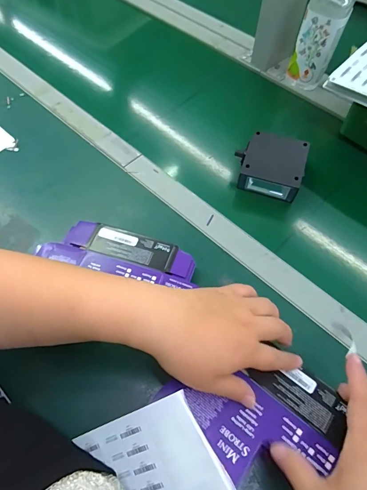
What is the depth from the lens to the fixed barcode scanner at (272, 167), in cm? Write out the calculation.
Edges: (234, 153), (305, 171)
Physical span parallel to the image plane ≈ 10.6 cm
Apparent span = √((305 - 234)² + (171 - 153)²) = 73 px
Focal length ≈ 340 px
Depth = focal length × physical span / apparent span = 340 × 10.6 / 73 = 49.4 cm
